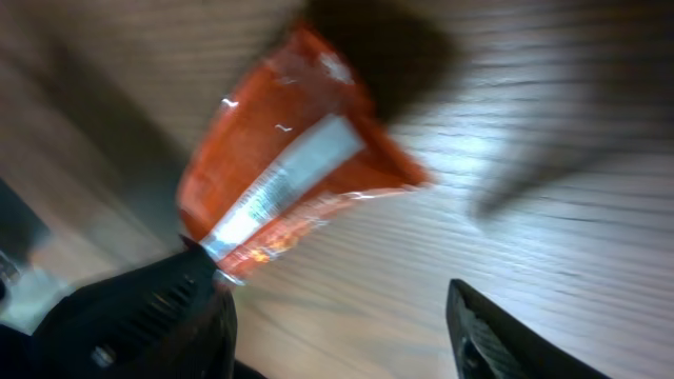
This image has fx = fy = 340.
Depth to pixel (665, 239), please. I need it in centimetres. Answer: Somewhere near 7.9 centimetres.
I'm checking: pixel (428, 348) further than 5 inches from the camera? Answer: yes
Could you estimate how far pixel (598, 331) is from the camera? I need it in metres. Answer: Roughly 0.105 metres from the viewpoint.
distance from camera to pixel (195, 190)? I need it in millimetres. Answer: Roughly 134 millimetres.
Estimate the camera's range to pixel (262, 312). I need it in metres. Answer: Close to 0.231 metres.
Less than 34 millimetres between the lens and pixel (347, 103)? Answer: no
